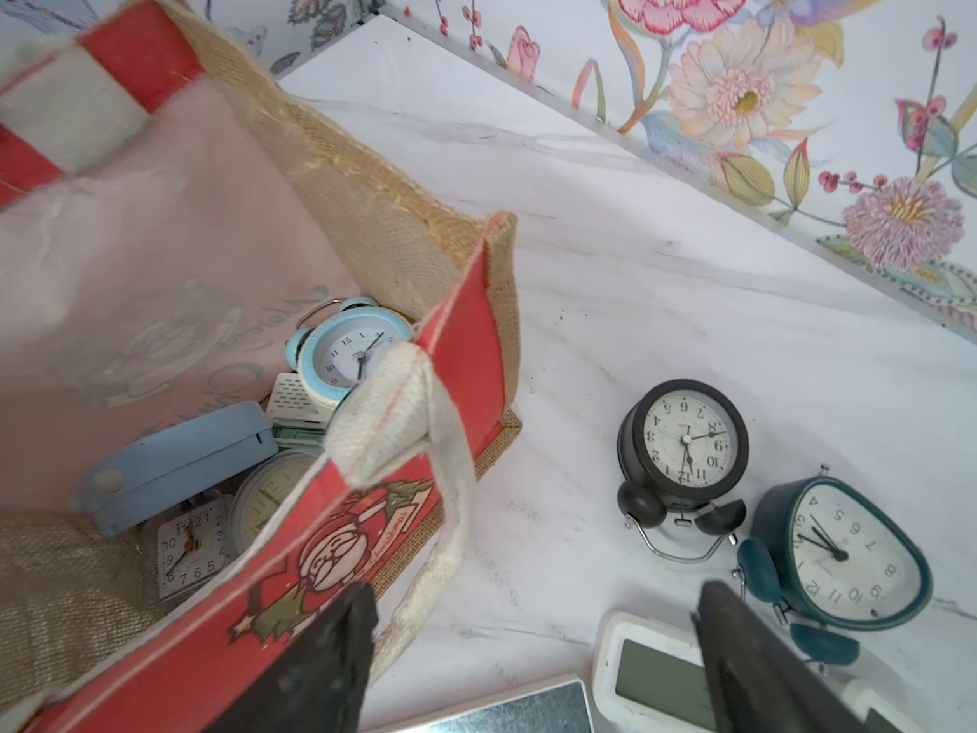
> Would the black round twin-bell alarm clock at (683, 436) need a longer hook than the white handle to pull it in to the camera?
yes
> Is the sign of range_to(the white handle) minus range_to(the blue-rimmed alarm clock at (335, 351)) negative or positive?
negative
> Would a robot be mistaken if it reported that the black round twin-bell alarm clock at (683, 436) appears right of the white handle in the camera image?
no
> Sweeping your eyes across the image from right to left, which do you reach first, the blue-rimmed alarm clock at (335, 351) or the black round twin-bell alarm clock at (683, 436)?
the black round twin-bell alarm clock
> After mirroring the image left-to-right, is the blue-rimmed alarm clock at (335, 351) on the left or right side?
right
